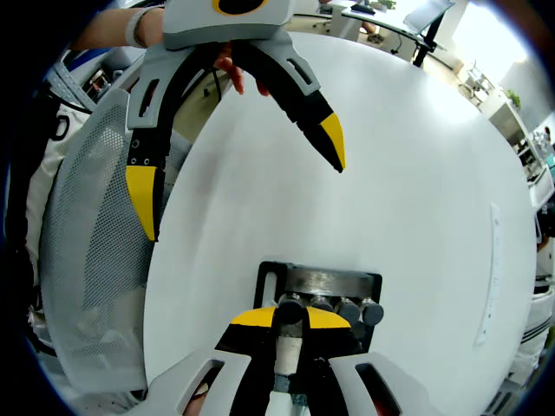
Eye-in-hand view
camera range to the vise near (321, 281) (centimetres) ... 14.7
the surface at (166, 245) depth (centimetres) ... 19.7
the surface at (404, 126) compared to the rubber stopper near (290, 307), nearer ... rubber stopper near (290, 307)
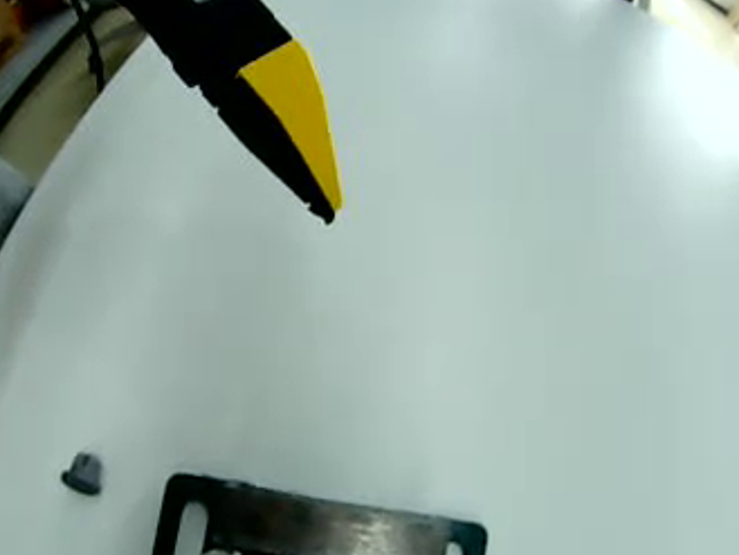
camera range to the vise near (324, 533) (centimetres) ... 13.6
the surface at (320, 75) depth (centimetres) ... 29.7
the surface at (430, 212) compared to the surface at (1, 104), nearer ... surface at (430, 212)
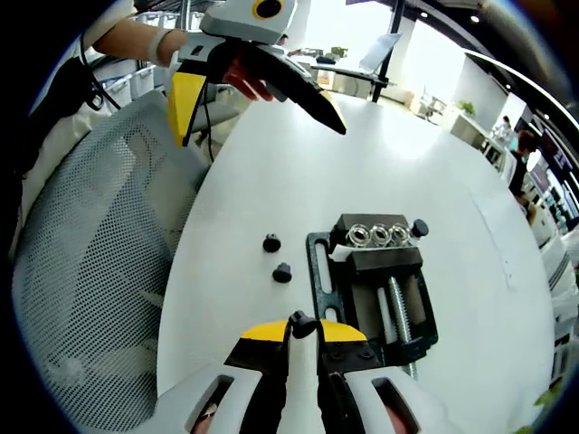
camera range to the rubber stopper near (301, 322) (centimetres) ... 11.3
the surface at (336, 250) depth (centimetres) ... 16.4
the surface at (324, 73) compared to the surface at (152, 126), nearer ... surface at (152, 126)
